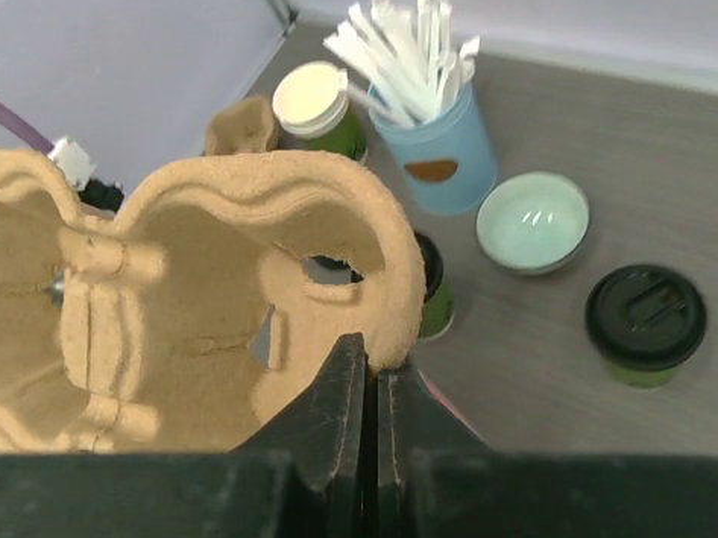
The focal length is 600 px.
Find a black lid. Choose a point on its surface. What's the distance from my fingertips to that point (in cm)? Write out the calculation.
Where the fingertips would meet: pixel (372, 355), depth ≈ 14.9 cm
Black lid: pixel (645, 310), depth ≈ 45.2 cm
Forward = object depth - fingertip depth = 45.2 - 14.9 = 30.3 cm
Right of the fingertips ≈ 20.3 cm
Down from the fingertips ≈ 0.3 cm
Distance = √(forward² + right² + down²) = √(30.3² + 20.3² + 0.3²) = 36.5 cm
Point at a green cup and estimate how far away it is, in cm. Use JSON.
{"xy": [439, 306], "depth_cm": 57.3}
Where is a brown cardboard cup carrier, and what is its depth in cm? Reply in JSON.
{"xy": [143, 367], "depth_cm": 16.8}
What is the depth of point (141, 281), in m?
0.167
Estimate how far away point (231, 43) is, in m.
0.960
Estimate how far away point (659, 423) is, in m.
0.524
